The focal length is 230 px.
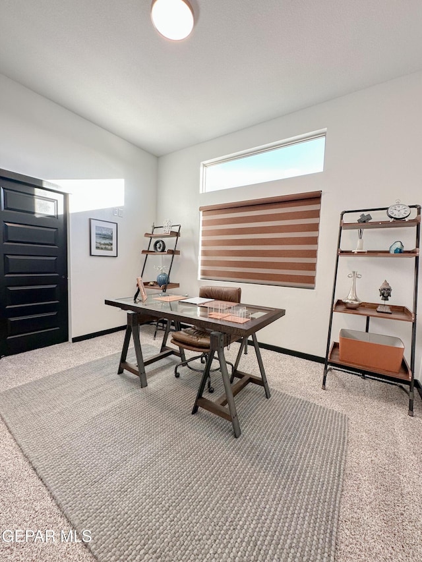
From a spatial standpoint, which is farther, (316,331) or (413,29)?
(316,331)

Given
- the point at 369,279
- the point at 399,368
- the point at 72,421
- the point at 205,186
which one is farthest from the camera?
the point at 205,186

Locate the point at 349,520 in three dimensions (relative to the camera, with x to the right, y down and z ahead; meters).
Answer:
(0.67, 1.16, 1.11)

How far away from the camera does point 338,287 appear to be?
2.74 metres

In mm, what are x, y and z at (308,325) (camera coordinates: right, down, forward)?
(1243, 573, 2936)

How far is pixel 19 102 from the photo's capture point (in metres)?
2.68

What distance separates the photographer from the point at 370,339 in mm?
2408

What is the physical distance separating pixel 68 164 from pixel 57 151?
176 millimetres

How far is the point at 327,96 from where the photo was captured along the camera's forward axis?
2662 millimetres

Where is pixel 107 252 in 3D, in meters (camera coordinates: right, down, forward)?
(-1.69, -0.46, 3.73)

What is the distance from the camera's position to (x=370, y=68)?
2.25 m

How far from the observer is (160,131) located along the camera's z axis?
3506 mm

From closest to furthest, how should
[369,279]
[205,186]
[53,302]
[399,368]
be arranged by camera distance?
1. [399,368]
2. [369,279]
3. [53,302]
4. [205,186]

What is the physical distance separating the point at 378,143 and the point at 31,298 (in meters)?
4.48

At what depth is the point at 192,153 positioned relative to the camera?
392cm

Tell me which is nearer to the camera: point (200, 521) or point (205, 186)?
point (200, 521)

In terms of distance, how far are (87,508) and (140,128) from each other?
416 cm

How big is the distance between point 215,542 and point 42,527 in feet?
2.62

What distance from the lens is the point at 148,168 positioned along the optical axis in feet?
14.1

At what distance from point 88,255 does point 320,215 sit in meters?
3.32

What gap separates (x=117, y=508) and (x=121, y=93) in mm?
3740

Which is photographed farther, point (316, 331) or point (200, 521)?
point (316, 331)

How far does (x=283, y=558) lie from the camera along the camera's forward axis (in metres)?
0.96
